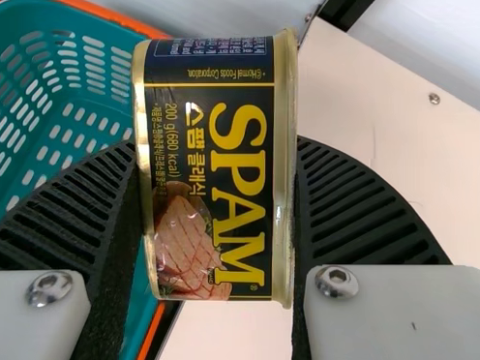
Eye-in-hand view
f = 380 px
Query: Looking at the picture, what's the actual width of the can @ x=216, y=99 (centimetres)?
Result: 4.6 centimetres
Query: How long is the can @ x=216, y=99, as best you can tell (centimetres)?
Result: 8.3 centimetres
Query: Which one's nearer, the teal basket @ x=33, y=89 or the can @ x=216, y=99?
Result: the can
